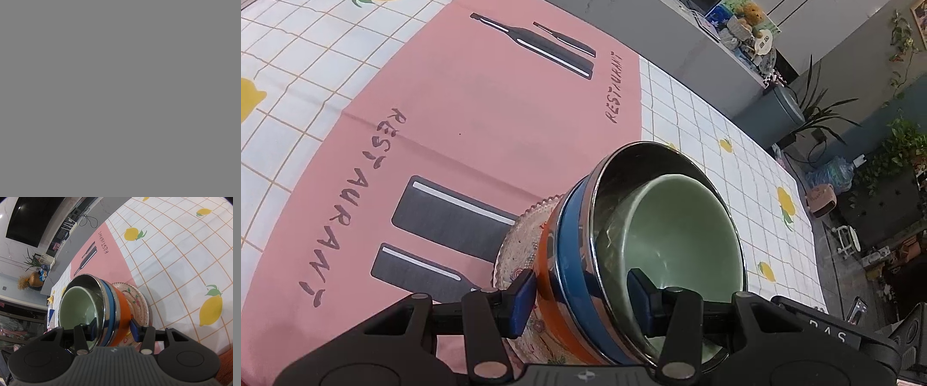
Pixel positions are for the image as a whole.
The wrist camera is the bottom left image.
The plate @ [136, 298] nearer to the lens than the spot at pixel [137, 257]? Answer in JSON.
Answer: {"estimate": true}
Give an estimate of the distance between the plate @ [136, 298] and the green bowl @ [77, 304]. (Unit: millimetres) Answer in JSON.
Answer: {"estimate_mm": 103}
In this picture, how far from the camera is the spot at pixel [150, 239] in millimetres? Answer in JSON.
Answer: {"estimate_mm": 227}
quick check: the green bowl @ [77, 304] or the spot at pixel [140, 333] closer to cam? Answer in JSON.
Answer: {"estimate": "spot at pixel [140, 333]"}
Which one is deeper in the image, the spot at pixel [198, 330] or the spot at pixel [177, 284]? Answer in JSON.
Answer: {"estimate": "spot at pixel [177, 284]"}
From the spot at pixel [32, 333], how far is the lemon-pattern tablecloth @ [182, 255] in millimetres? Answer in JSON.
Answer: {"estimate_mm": 2941}
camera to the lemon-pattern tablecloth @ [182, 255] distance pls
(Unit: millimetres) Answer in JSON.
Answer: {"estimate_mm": 168}
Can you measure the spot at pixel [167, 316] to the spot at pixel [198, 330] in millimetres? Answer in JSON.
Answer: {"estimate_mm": 63}
